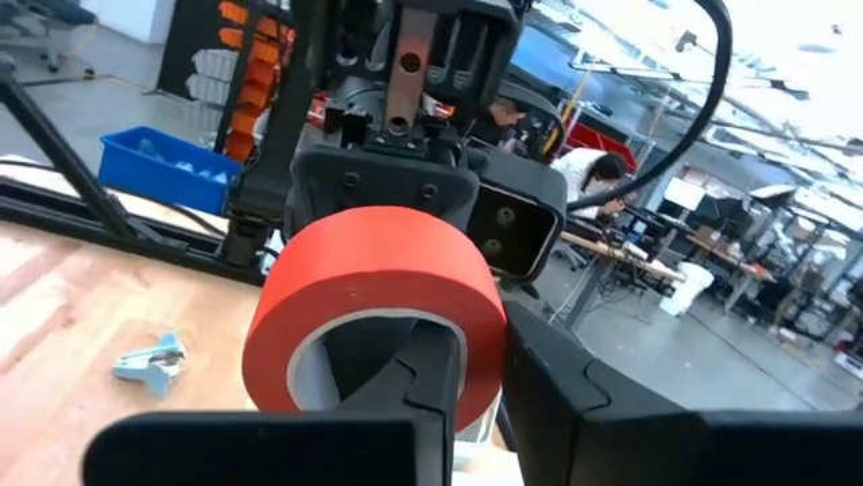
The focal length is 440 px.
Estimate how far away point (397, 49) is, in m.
0.135
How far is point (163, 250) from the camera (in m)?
0.566
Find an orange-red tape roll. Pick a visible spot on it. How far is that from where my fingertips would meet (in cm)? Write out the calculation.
Where the fingertips would meet: pixel (475, 321), depth ≈ 10.9 cm
Orange-red tape roll: pixel (375, 262), depth ≈ 8.4 cm
Forward = object depth - fingertip depth = 8.4 - 10.9 = -2.5 cm
Right of the fingertips ≈ -2.2 cm
Down from the fingertips ≈ -1.5 cm
Distance = √(forward² + right² + down²) = √((-2.5)² + (-2.2)² + (-1.5)²) = 3.7 cm
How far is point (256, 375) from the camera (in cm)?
9.4
